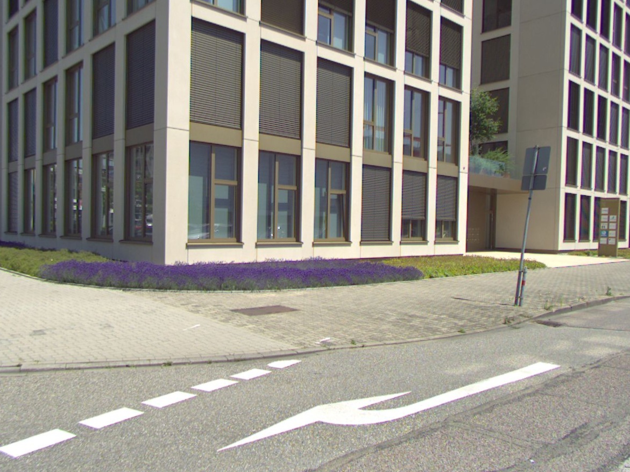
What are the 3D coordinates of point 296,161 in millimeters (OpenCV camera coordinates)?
(-714, -2578, 19239)

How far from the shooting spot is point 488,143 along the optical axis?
39612 millimetres

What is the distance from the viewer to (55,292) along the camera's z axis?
35.4 feet

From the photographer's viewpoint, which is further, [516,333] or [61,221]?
[61,221]

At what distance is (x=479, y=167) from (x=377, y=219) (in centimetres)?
1391

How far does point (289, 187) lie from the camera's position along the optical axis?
18800 mm

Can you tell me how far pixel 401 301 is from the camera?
12.3m

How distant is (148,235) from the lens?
16789 mm

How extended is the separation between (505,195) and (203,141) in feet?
90.6

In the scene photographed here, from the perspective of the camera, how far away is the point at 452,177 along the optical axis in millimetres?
26577

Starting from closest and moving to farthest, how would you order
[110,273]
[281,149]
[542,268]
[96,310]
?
1. [96,310]
2. [110,273]
3. [281,149]
4. [542,268]

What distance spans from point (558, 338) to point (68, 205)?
60.4 ft

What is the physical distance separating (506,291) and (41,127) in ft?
64.6

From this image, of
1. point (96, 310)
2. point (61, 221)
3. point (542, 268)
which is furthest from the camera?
point (542, 268)

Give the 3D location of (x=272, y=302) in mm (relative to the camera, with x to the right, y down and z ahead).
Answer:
(-872, 1306, 10814)

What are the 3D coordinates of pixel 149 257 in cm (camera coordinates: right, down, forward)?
(-498, 64, 1560)

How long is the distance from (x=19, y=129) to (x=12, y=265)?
1292 cm

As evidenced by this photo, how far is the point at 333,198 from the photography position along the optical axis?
20924mm

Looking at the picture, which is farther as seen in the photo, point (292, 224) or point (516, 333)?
point (292, 224)

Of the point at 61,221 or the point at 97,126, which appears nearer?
the point at 97,126

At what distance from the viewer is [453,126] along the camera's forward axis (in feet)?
89.9

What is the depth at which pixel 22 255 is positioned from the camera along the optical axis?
50.5ft

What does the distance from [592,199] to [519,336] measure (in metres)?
35.0
